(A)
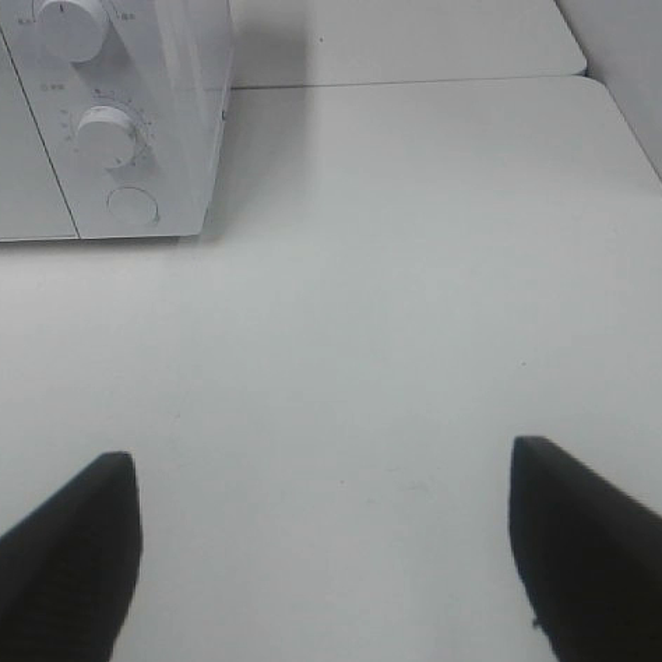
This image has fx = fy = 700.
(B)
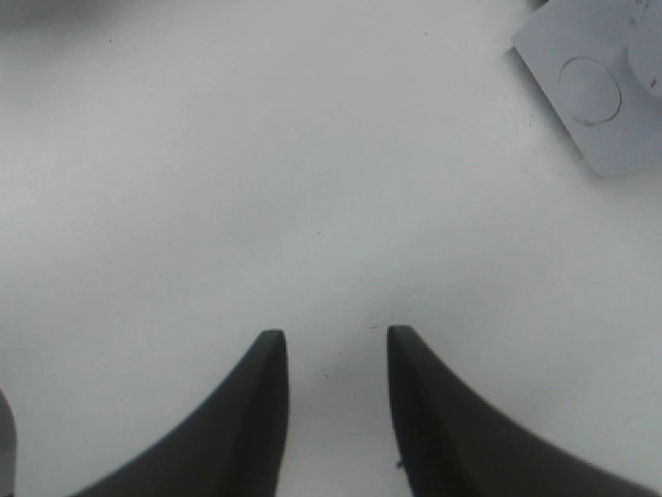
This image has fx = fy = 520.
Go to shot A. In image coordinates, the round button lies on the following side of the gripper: left.
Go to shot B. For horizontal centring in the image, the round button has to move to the left.
